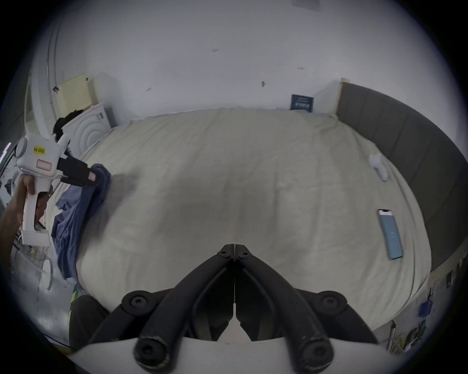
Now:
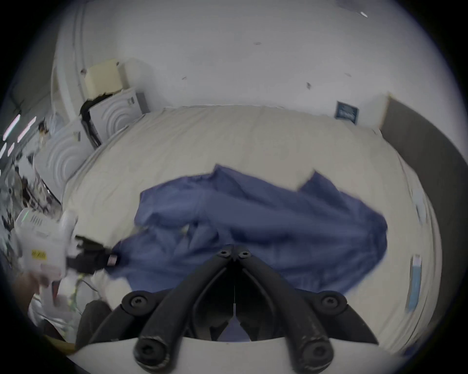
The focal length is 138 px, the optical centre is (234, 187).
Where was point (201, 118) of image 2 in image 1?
[164, 126]
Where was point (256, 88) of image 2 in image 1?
[214, 93]
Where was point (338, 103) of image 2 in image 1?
[293, 96]
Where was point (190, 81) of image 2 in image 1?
[154, 92]
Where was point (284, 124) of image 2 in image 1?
[237, 121]
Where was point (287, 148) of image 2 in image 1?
[237, 139]
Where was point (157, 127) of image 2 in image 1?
[126, 138]
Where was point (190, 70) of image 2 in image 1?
[153, 82]
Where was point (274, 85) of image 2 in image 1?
[231, 87]
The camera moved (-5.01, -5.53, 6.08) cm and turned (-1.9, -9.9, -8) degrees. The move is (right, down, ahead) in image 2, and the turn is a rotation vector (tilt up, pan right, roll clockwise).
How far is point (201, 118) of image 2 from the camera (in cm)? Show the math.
Same point in image 1: (164, 126)
Lens distortion: too large to triangulate
Estimated depth ≈ 66.6 cm
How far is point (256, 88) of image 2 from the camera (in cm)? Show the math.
Same point in image 1: (214, 93)
Lens distortion: too large to triangulate
Estimated depth ≈ 81.8 cm
